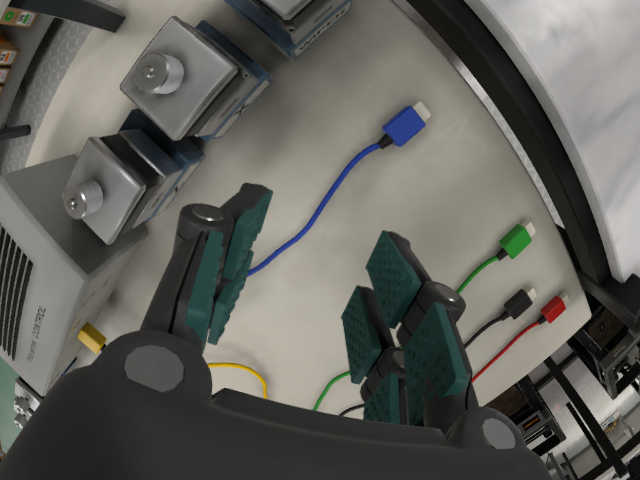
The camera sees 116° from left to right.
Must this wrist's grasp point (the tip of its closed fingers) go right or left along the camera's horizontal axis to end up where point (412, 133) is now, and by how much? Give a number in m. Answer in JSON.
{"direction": "right", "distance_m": 0.063}

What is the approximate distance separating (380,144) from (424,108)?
3.8 centimetres

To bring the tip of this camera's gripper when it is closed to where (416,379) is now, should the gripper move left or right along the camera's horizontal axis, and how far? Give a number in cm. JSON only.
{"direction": "right", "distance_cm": 3.0}

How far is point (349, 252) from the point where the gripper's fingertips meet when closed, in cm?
10.7

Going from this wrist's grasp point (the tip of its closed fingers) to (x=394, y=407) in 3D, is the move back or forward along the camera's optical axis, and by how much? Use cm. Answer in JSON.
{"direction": "back", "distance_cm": 4.5}

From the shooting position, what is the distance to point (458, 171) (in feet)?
0.682

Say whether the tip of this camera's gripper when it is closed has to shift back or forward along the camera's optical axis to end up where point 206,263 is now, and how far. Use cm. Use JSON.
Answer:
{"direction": "back", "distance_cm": 6.5}

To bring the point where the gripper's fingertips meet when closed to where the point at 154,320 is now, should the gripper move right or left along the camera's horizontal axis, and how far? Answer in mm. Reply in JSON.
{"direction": "left", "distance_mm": 24}

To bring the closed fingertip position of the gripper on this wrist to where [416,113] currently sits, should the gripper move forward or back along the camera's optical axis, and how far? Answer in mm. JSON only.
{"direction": "forward", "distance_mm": 55}

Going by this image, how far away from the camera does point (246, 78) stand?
137 millimetres

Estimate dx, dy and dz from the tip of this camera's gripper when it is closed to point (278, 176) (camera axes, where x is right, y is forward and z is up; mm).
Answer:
(-24, 83, 58)

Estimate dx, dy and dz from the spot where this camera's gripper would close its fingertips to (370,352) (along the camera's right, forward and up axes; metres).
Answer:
(0.023, -0.020, -0.026)

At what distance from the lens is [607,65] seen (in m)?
0.126

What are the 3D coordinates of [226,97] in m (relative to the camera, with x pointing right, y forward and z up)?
(-0.044, 0.134, 0.067)

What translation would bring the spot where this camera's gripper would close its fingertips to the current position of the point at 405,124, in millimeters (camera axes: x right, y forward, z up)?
(59, 57, 88)

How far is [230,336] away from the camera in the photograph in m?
0.263

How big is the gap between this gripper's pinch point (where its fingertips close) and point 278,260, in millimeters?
110

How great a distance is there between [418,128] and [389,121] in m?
0.019

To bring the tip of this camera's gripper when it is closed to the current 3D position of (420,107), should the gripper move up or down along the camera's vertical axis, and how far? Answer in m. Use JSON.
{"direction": "up", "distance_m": 0.101}

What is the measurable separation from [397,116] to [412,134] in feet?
0.049
